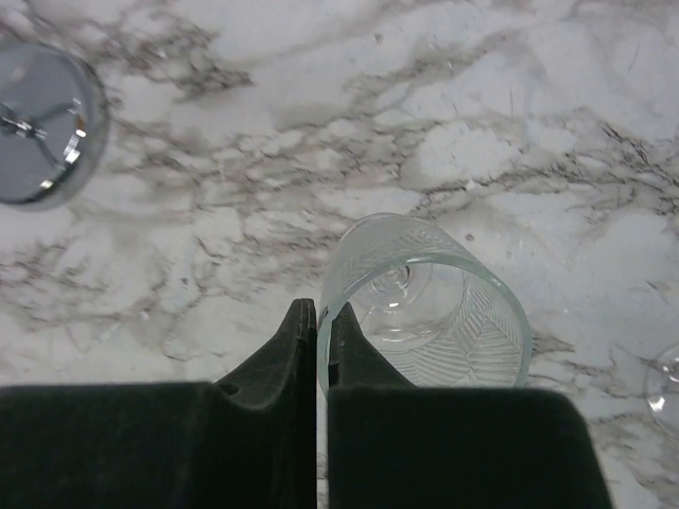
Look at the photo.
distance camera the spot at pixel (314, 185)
Approximately 319 mm

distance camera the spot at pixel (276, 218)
Approximately 324 mm

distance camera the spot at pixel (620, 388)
Approximately 271 mm

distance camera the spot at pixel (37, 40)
Approximately 380 mm

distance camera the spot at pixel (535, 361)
Approximately 281 mm

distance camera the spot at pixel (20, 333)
Approximately 368 mm

